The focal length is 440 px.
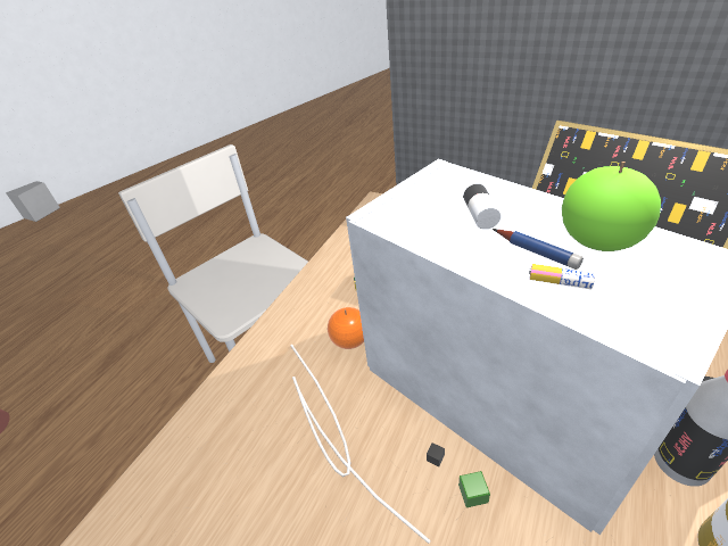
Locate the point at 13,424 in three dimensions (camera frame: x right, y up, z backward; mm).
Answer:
(-1421, -615, -1782)

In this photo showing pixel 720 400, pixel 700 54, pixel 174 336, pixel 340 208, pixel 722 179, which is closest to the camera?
pixel 720 400

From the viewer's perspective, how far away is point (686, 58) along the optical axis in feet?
2.586

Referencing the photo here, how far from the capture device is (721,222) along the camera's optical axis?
0.708 m

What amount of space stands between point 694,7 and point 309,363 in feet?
2.861

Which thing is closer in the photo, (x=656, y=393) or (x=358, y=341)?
(x=656, y=393)

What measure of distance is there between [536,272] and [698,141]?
74.0 centimetres

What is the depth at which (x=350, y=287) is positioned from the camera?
31.90 inches

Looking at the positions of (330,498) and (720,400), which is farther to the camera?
(330,498)

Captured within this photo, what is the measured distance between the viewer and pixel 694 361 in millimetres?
311

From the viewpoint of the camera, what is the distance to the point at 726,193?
0.703m

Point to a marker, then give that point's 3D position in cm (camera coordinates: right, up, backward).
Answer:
(542, 248), at (16.4, 2.3, -40.6)

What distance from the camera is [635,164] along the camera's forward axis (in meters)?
0.773

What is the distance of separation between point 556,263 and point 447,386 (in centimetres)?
20.4

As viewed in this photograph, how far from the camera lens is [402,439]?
0.575 metres

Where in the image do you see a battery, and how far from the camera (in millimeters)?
(562, 276), 373 millimeters

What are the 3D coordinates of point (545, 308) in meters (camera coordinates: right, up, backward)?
(0.150, -0.030, -0.363)

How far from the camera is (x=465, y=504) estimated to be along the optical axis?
0.501 meters

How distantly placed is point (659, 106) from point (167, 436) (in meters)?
1.034
